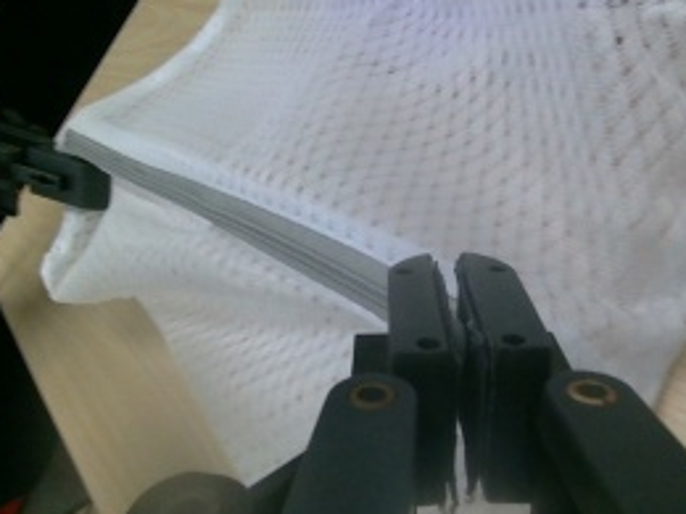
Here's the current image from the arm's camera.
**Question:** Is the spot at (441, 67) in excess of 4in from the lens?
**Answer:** Yes

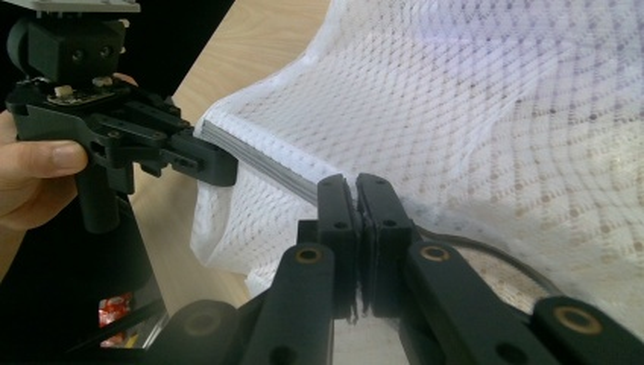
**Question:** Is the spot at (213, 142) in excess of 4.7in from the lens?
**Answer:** Yes

